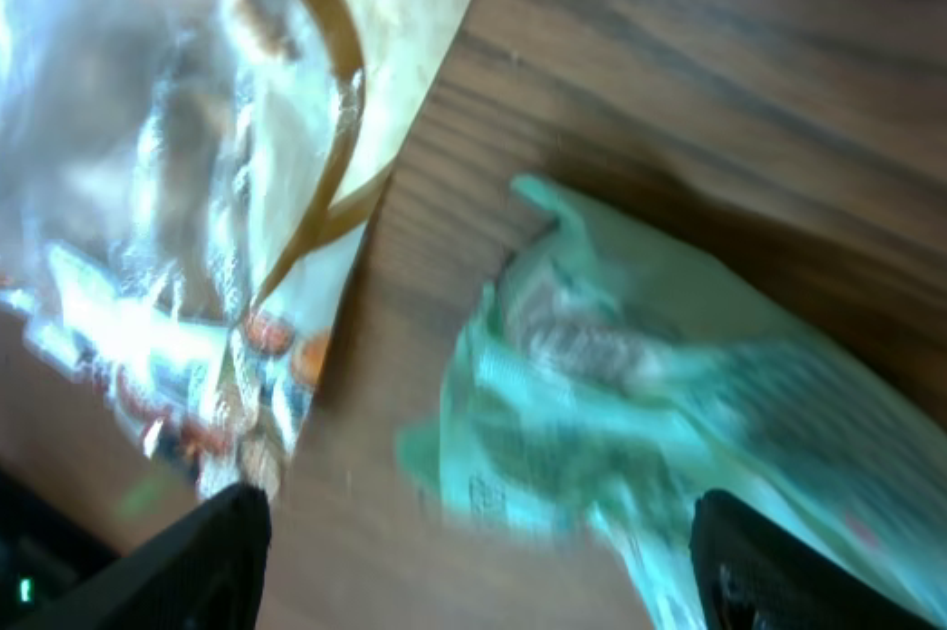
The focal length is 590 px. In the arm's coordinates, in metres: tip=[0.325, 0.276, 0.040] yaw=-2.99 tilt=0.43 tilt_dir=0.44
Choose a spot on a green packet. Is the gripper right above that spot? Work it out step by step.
Green packet: at (645, 391)
Going straight down, the gripper lands at: (542, 424)
Offset right in the image: about 0.018 m
Offset up in the image: about 0.012 m
Image right, in the arm's axes = (cos(yaw), sin(yaw)) = (cos(-2.99), sin(-2.99)) = (-0.989, -0.151)
Image up, in the arm's axes = (-sin(yaw), cos(yaw)) = (0.151, -0.989)
Move = offset right * image right + offset up * image up = 0.018 * (-0.989, -0.151) + 0.012 * (0.151, -0.989) = (-0.016, -0.015) m
Target = tip + move = (0.325, 0.276) + (-0.016, -0.015) = (0.309, 0.261) m
Distance to move = sqrt((-0.016)^2 + (-0.015)^2) = 0.022 m
Lined up (within 0.02 m)? 0.022 >= 0.02, so no
